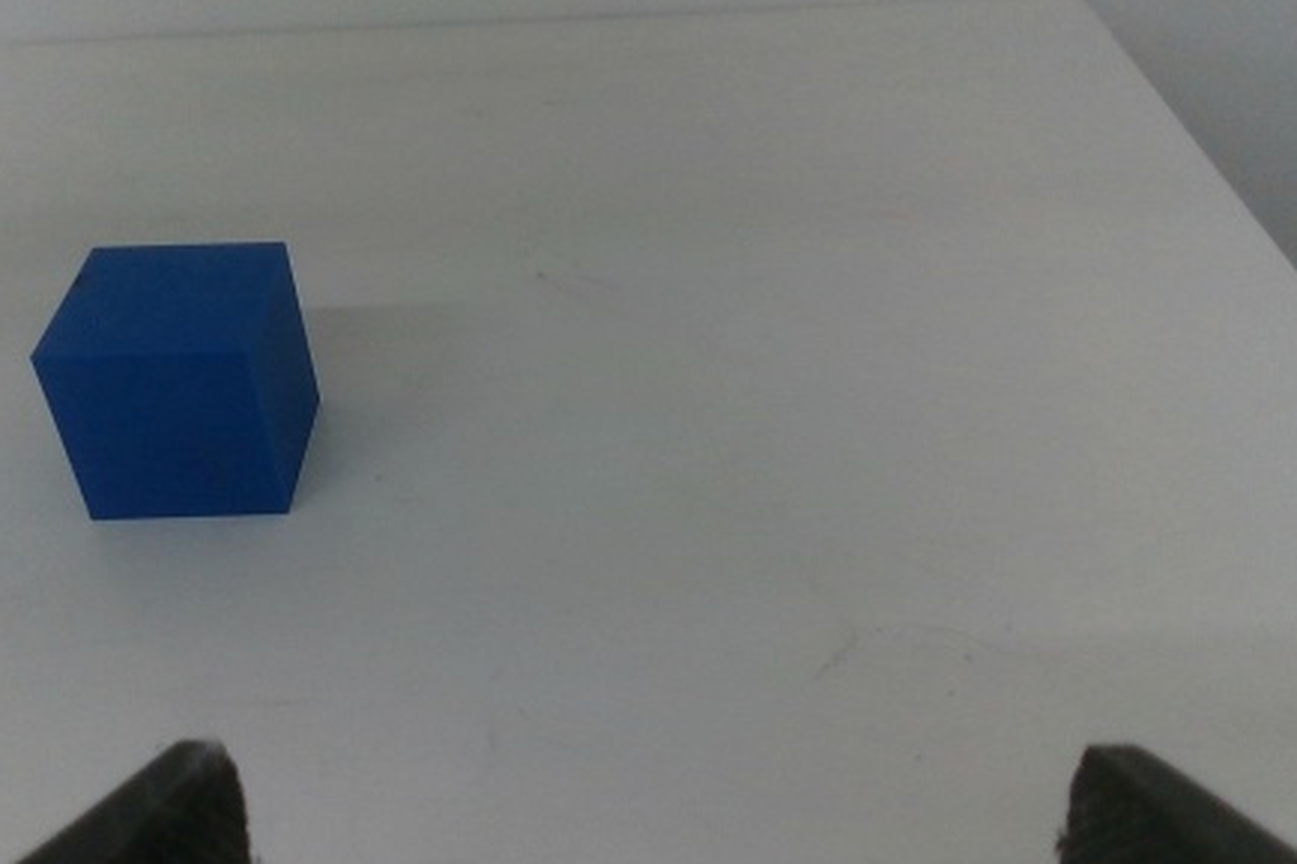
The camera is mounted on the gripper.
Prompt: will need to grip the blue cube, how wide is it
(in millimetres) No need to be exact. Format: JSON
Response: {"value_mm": 71}

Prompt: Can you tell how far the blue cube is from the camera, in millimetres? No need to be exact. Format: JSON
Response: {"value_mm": 316}

